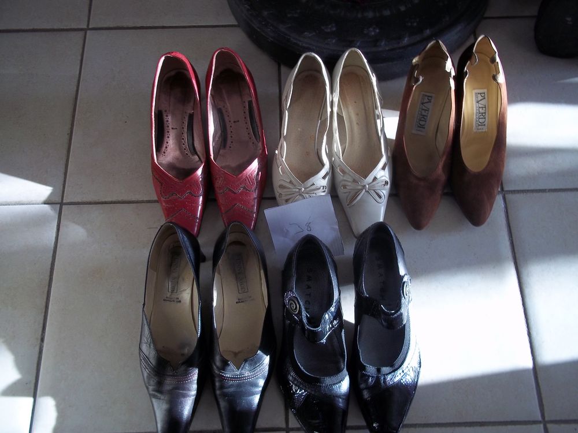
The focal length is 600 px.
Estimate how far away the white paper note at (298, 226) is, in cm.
84.8
